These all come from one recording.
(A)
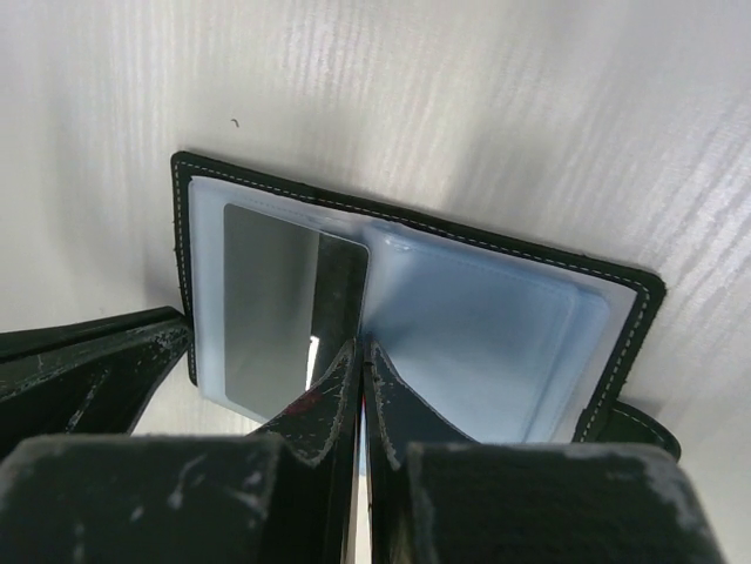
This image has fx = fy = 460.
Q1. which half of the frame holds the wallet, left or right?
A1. Right.

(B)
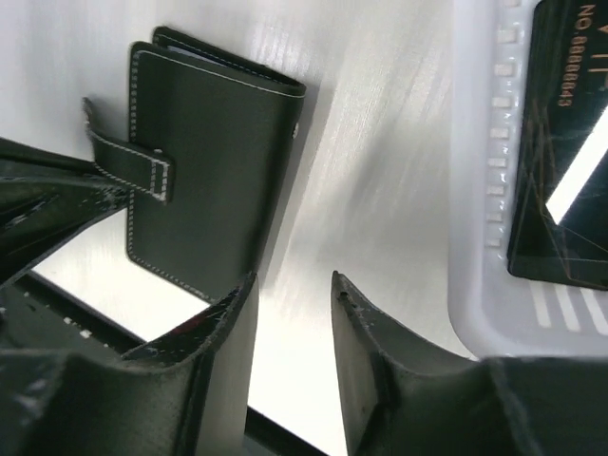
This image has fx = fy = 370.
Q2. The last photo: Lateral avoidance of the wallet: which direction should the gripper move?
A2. Right.

